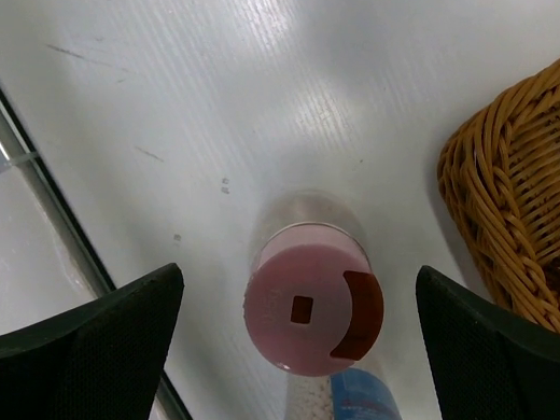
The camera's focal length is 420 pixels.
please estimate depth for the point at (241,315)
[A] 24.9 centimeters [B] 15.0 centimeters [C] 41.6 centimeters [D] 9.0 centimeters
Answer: A
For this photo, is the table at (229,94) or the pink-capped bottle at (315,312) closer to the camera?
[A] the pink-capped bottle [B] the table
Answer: A
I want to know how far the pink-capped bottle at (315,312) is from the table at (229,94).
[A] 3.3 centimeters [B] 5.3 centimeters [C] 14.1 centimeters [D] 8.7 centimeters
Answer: C
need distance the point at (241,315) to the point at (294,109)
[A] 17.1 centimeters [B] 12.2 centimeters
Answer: B
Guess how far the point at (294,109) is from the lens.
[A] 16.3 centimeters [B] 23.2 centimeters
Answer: B
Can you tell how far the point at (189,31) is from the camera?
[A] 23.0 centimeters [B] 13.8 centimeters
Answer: A
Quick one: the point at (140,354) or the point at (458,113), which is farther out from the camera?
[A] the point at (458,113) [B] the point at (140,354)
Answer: A
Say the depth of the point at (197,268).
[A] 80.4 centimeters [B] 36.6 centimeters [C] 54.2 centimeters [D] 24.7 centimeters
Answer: D
